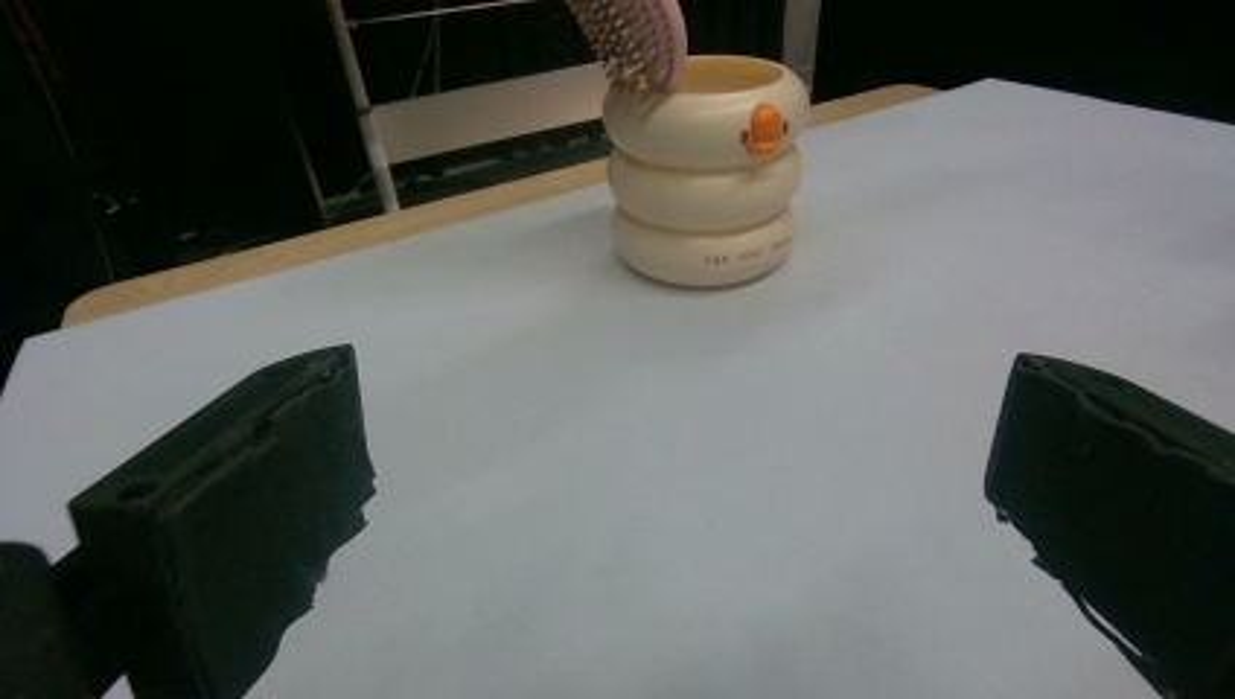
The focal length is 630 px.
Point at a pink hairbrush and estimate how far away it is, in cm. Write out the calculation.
Pixel: (642, 65)
Opposite edges: (592, 45), (685, 45)
Size in pixels = 685 − 592 = 93 px
Actual size ≈ 4.2 cm
Depth = focal length × actual size / size in pixels = 630 × 4.2 / 93 = 28.5 cm
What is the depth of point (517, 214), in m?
0.432
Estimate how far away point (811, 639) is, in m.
0.180
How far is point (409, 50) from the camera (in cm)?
172.6
